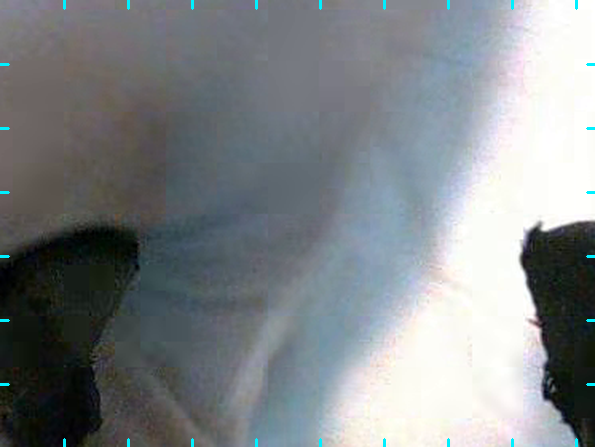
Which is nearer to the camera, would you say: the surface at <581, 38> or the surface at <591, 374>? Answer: the surface at <591, 374>
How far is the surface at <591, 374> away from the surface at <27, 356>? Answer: 7.0cm
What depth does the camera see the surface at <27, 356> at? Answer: 7.1cm
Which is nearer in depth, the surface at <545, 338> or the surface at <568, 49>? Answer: the surface at <545, 338>
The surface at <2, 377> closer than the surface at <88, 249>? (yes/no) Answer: yes
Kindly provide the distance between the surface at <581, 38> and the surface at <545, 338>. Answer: 12.9cm
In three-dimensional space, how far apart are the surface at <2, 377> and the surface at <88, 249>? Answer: 2.5cm
